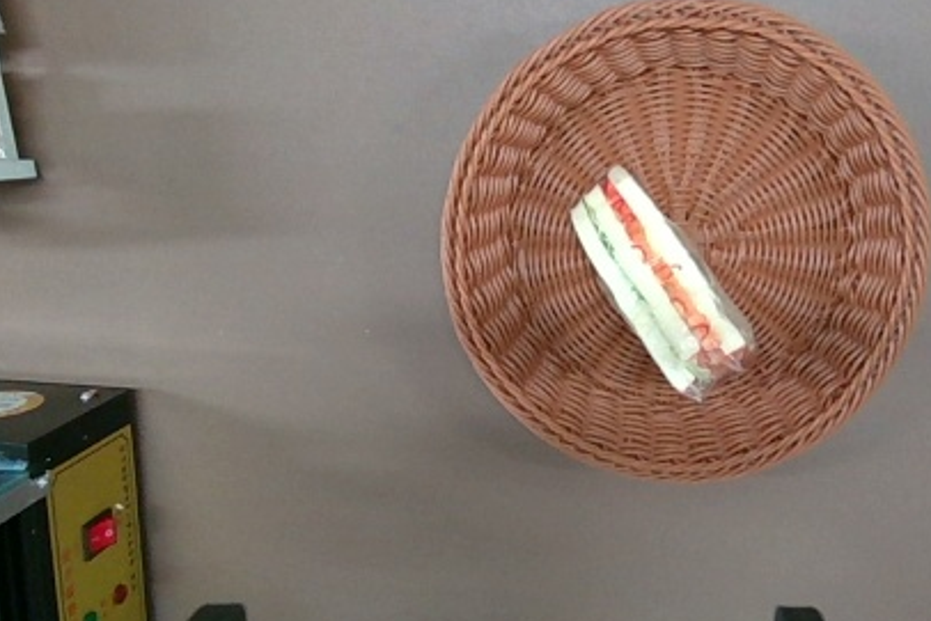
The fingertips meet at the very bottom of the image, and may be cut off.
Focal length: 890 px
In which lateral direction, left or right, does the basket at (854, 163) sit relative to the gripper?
Right, I think.
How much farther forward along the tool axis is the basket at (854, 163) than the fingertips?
The basket at (854, 163): 0.400 meters.
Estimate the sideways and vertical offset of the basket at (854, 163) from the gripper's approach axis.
The gripper should go 0.180 meters to the right and 0.092 meters up.
